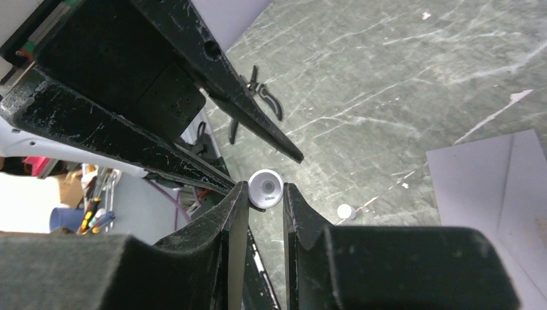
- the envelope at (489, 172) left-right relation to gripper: Right.
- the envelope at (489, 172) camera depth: 31.9 cm.
